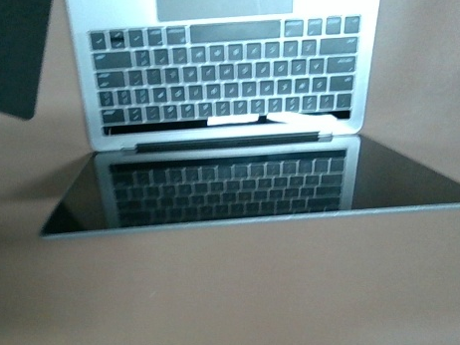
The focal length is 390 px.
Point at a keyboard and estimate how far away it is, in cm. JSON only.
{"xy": [175, 74], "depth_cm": 39.7}
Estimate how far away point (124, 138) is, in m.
0.42
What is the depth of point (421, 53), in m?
0.40
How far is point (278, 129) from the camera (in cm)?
42.7
